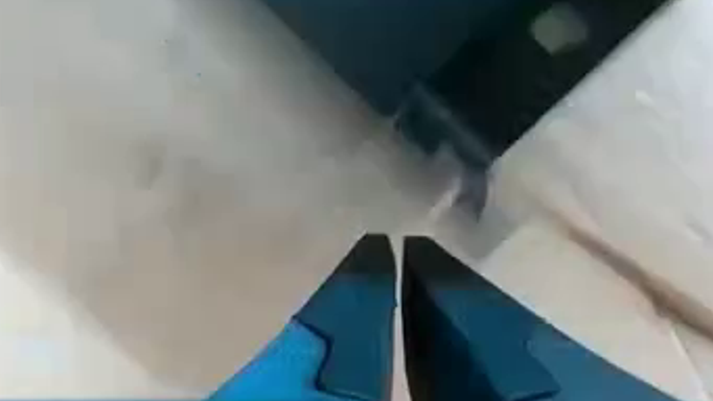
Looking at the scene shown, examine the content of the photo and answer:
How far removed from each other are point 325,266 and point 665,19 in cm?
7.9

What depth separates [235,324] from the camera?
0.470 feet

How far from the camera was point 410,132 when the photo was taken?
0.130 m

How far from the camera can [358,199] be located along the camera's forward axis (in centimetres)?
13.4

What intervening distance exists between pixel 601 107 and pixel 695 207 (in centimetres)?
2.5

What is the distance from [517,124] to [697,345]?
0.054 m

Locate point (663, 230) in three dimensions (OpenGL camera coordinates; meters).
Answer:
(0.057, -0.005, -0.128)

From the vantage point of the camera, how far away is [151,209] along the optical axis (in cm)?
14.0

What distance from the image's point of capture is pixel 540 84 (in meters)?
0.124

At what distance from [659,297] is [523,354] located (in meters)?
0.075

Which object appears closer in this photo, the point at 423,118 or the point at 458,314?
the point at 458,314

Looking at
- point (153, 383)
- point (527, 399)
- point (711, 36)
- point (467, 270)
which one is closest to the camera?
point (527, 399)

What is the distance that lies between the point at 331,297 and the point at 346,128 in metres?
0.057

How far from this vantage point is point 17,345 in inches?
5.95

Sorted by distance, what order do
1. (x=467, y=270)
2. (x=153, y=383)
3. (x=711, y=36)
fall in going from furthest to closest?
(x=153, y=383) → (x=711, y=36) → (x=467, y=270)

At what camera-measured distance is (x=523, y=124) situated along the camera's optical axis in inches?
4.98

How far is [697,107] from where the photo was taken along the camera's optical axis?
4.83 inches

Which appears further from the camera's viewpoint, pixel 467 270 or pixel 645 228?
pixel 645 228

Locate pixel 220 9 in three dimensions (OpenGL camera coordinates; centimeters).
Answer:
(-2.7, 3.8, -13.0)

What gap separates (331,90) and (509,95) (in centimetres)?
3.4

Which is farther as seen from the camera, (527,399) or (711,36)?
(711,36)

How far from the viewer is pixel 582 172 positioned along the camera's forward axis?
12.8 cm

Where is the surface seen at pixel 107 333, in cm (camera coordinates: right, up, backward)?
(-5.4, -2.9, -14.8)
